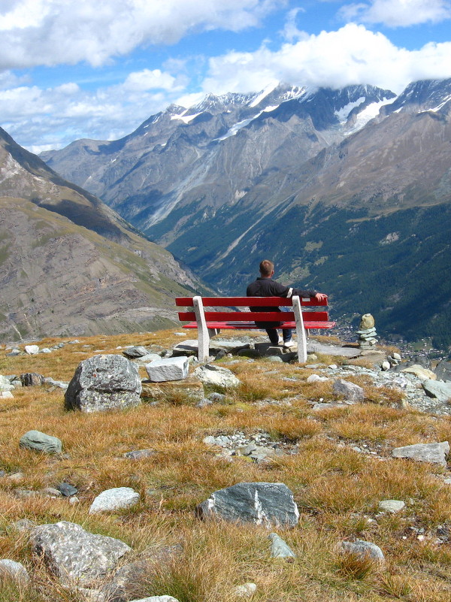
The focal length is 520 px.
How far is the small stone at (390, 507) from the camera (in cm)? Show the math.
Opposite edges: (378, 506), (405, 506)
Actual size ≈ 34.9 cm
Apparent size = 405 − 378 = 27 px
Depth = focal length × actual size / apparent size = 520 × 34.9 / 27 = 672.1 cm
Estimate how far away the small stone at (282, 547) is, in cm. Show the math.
Opposite edges: (271, 533), (293, 558)
Actual size ≈ 34.0 cm
Apparent size = √((293 − 271)² + (558 − 533)²) = 33 px
Depth = focal length × actual size / apparent size = 520 × 34.0 / 33 = 535.8 cm
